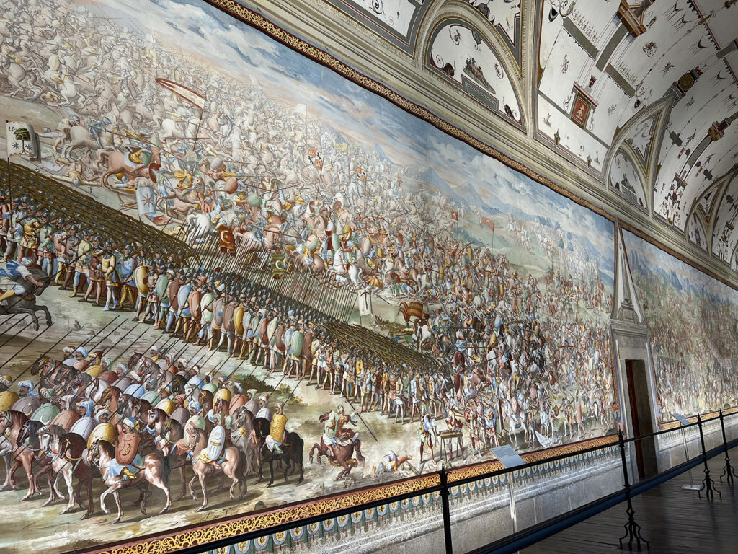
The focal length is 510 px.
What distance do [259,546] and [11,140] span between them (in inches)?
129

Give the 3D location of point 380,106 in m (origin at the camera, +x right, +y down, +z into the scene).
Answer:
(0.13, -1.99, 6.01)

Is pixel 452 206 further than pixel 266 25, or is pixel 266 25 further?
pixel 452 206

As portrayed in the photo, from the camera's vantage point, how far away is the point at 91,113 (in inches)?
141

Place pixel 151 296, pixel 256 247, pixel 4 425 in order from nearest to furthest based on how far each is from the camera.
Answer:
pixel 4 425, pixel 151 296, pixel 256 247

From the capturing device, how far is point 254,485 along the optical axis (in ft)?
13.1

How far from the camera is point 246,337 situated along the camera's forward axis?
4.18 meters

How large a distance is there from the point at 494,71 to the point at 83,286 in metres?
7.09

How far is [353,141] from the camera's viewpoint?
220 inches

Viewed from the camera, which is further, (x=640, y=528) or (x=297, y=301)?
(x=640, y=528)

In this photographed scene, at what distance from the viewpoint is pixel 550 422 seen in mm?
8078

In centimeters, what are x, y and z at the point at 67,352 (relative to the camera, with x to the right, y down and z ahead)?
(-188, 47, 321)

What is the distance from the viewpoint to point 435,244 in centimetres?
650

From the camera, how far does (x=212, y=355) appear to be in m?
3.93

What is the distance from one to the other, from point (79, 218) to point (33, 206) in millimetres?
268

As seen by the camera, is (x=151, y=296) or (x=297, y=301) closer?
(x=151, y=296)

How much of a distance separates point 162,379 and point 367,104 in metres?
3.77

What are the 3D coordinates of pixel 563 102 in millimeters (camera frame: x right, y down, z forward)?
(3746, -3345, 9883)

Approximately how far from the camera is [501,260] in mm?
7699

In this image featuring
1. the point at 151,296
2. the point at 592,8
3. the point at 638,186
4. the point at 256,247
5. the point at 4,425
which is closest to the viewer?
the point at 4,425

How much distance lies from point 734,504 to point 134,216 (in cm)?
865

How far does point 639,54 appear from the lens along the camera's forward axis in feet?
35.3

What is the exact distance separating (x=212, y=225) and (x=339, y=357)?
1722 mm
